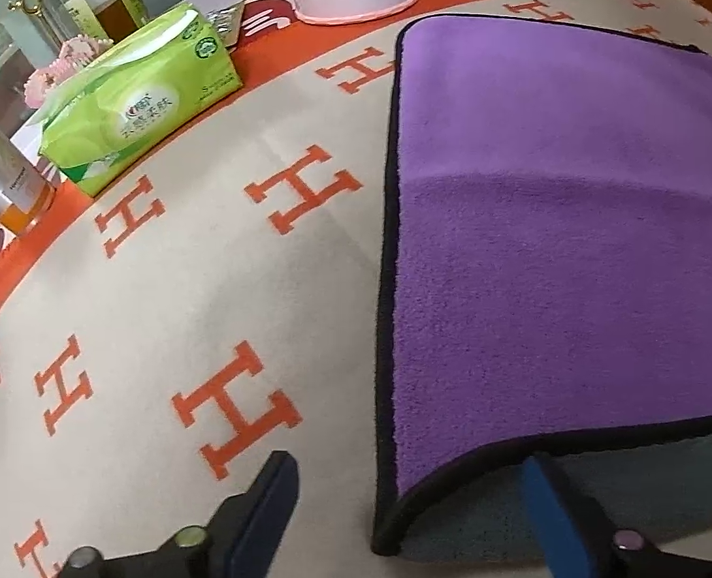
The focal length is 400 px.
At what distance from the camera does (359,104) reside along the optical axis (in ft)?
0.73

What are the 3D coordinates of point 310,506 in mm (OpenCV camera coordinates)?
(-19, 80, 134)

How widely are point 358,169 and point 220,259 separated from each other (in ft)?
0.26

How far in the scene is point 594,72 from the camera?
8.13 inches

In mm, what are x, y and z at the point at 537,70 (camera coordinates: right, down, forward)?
(107, -145, 210)

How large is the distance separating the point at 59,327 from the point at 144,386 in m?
0.09

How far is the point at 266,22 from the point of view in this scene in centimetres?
30.5

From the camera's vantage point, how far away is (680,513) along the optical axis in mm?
94

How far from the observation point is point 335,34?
269mm

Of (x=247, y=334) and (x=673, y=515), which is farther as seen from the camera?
(x=247, y=334)

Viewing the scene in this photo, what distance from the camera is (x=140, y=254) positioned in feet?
0.67

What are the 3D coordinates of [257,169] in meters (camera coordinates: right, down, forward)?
(-0.054, -0.066, 0.211)

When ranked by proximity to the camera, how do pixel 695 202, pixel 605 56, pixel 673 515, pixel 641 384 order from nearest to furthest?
1. pixel 673 515
2. pixel 641 384
3. pixel 695 202
4. pixel 605 56

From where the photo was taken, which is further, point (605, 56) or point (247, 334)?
point (605, 56)

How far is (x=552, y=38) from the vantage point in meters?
0.23

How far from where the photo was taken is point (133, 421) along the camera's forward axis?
16.3cm

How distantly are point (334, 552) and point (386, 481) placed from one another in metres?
0.04

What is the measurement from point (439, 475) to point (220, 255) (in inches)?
5.61

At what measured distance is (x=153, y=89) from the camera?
20.7cm

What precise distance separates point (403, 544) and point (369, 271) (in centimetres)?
10.8

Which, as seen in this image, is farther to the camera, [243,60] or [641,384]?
[243,60]

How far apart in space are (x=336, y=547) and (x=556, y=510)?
87mm

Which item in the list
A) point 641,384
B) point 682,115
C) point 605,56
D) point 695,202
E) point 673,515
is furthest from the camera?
point 605,56
